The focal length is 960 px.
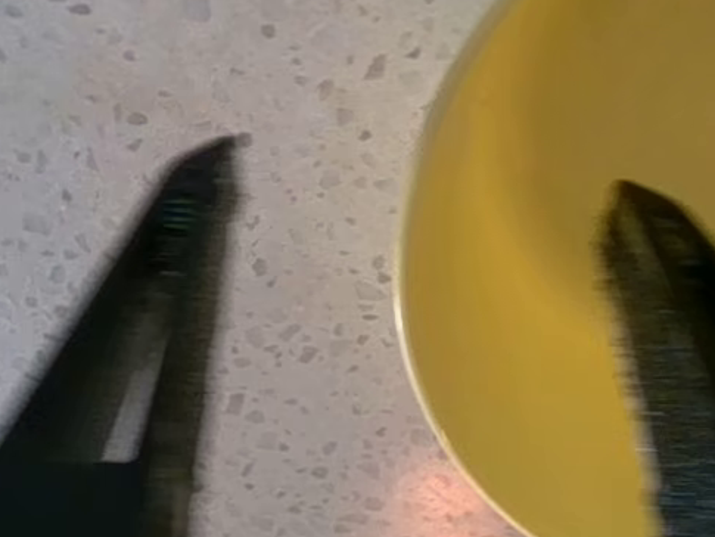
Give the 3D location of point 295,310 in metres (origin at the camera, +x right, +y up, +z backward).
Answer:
(-0.012, -0.008, -0.191)

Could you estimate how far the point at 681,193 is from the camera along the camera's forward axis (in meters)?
0.161

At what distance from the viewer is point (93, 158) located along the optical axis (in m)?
0.174

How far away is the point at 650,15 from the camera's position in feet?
0.481

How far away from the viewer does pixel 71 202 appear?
0.180 m

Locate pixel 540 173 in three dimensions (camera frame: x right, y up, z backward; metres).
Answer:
(0.030, 0.016, -0.159)

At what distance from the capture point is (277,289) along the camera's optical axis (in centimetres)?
18.8

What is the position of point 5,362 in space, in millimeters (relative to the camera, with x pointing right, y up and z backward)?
(-75, -20, -202)

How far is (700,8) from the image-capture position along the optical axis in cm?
14.6

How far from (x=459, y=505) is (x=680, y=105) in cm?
10.6

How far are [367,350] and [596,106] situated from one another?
2.75 inches

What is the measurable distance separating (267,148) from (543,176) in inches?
1.92

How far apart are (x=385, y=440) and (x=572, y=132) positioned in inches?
3.32

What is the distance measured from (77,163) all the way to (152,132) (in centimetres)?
1.6

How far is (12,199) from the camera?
18.0cm

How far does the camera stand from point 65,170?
0.577ft

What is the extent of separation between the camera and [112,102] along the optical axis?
0.168 metres
